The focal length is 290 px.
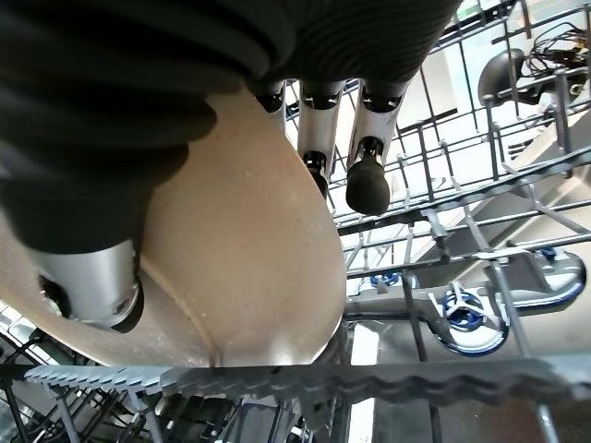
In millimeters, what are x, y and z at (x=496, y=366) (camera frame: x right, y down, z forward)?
(72, 44, 98)

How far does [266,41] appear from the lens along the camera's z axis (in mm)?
61

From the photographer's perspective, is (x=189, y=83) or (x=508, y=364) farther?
(x=508, y=364)

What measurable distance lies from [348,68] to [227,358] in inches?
4.65

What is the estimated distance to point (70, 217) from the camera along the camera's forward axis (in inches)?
2.43

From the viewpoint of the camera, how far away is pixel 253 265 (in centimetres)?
10.7

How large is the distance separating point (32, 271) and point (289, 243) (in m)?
0.12

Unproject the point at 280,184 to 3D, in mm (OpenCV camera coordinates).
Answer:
(0, -15, 85)

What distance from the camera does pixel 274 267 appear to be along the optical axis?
11.0 cm

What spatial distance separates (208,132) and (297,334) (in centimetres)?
9.7

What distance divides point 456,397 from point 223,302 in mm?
88

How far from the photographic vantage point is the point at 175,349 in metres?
0.14

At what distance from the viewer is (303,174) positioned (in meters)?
0.09

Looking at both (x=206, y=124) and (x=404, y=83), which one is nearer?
(x=206, y=124)

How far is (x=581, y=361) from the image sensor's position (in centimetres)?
8.9

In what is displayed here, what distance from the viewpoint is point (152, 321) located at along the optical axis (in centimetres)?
12.5

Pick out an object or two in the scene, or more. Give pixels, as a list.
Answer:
- plate (240, 269)

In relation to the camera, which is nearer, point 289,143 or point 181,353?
point 289,143
